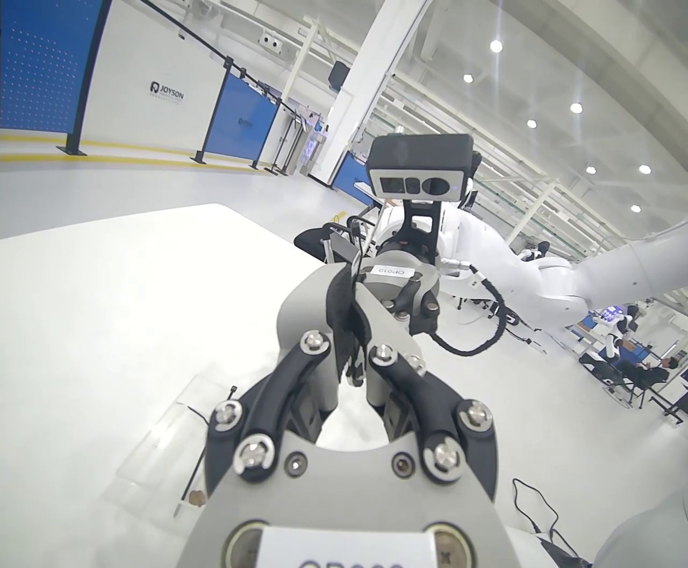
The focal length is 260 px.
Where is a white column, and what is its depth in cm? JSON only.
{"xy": [395, 24], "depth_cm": 395.0}
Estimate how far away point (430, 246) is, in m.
0.238
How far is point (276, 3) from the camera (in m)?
4.032
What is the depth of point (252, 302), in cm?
41.8
